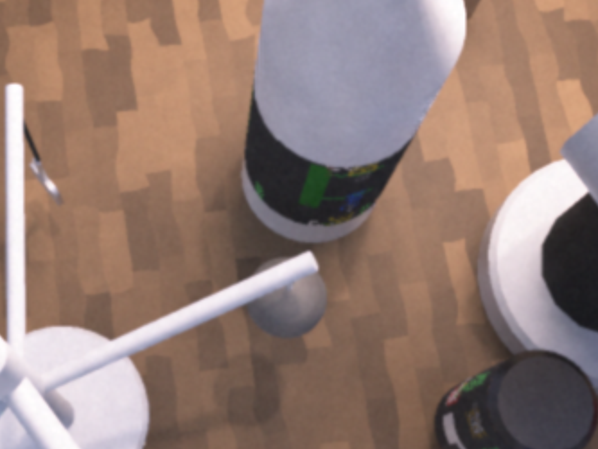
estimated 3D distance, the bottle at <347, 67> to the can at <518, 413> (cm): 19.6
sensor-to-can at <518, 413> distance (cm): 54.6
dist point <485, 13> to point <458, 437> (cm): 28.8
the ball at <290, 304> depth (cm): 53.4
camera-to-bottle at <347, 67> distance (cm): 45.6
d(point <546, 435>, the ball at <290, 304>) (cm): 13.5
